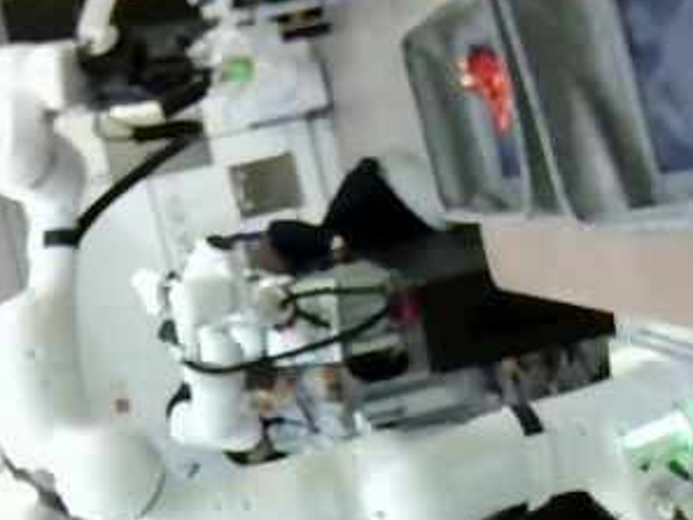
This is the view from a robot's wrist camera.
Pixel (x=598, y=313): how much farther than pixel (x=575, y=297)? Measure in millimeters.

1403

How far is it from pixel (x=547, y=287) over to pixel (x=110, y=61)? Measure in millimeters.

541

How long would a straight line from pixel (x=575, y=297) to pixel (x=691, y=10) be? Measure in millimeters.

391

